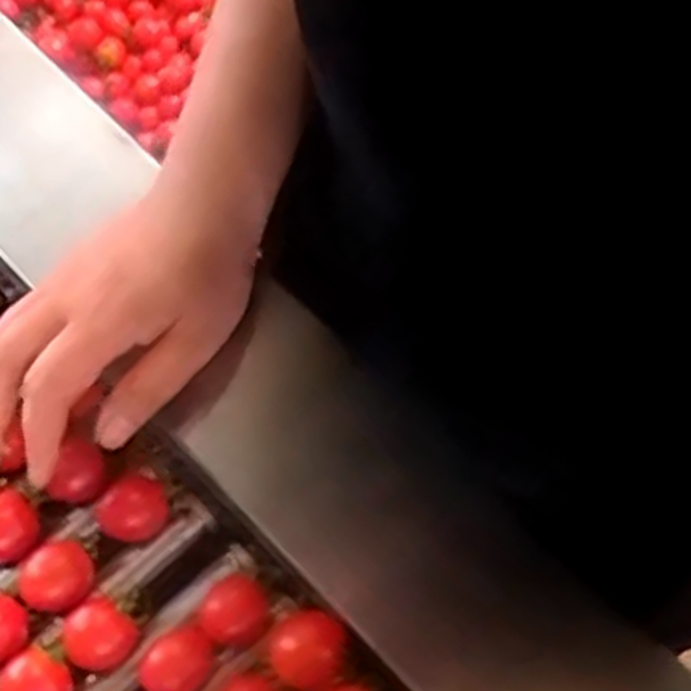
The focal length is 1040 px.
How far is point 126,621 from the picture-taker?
16.30 inches

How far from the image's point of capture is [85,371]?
0.40 meters

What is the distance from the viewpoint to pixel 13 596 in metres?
0.43

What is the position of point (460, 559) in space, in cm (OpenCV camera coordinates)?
(5.0, 9.4, 45.2)

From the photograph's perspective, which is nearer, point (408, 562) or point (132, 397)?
point (132, 397)

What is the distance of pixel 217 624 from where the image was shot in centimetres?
41.4

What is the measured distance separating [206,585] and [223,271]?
0.14m

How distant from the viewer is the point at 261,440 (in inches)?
17.87

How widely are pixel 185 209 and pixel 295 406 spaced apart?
9.9 centimetres

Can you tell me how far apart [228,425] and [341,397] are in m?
0.05

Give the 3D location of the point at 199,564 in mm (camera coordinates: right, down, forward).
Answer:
(-64, 96, 443)

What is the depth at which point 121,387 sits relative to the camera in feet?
1.33

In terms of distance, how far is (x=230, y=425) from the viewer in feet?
1.49

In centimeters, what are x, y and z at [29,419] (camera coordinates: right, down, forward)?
(-12.2, 2.8, 39.1)

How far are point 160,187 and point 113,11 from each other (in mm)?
639

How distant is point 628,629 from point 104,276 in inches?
10.37

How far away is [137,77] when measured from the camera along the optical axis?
1006mm

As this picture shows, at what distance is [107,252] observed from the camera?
1.366 ft

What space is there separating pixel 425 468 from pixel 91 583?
15.5 cm
